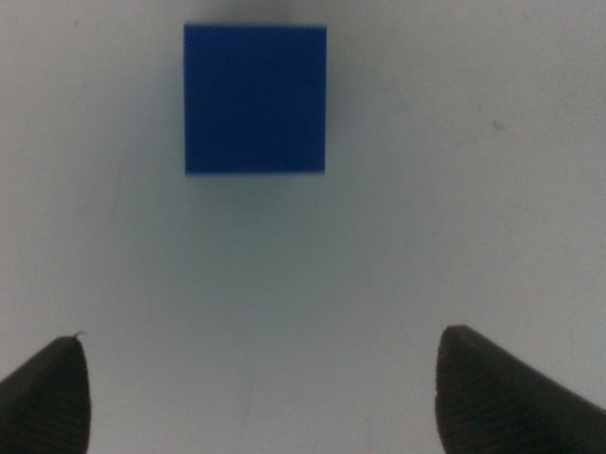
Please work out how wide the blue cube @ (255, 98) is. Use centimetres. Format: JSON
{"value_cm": 5.0}
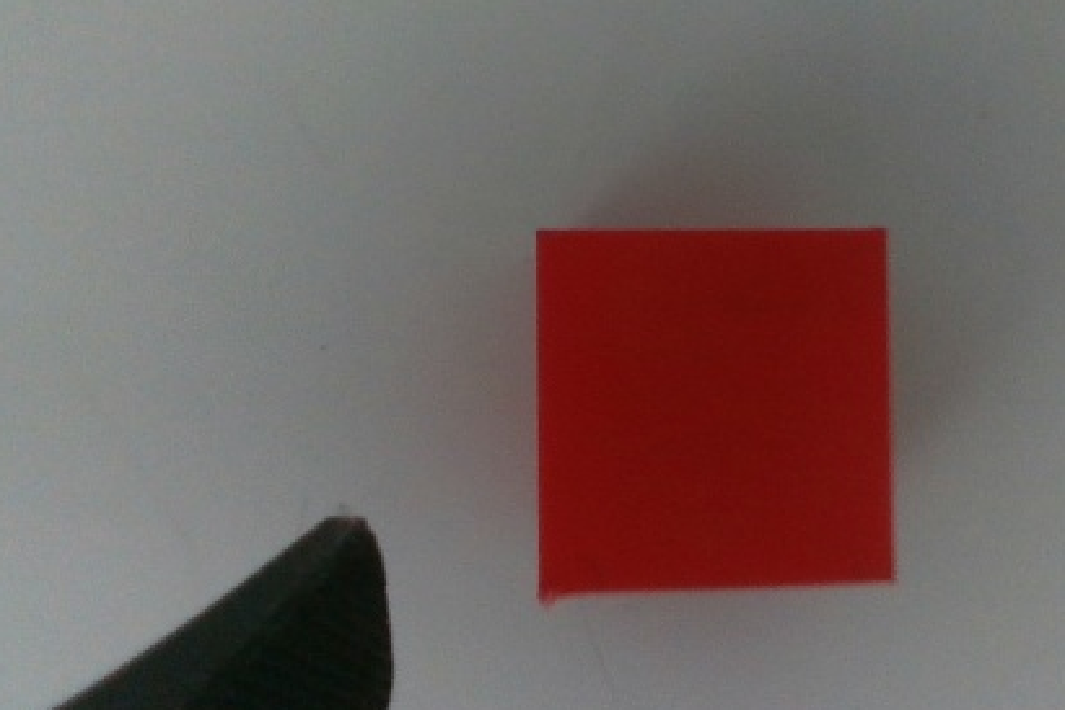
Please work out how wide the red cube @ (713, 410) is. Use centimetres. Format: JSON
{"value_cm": 4.6}
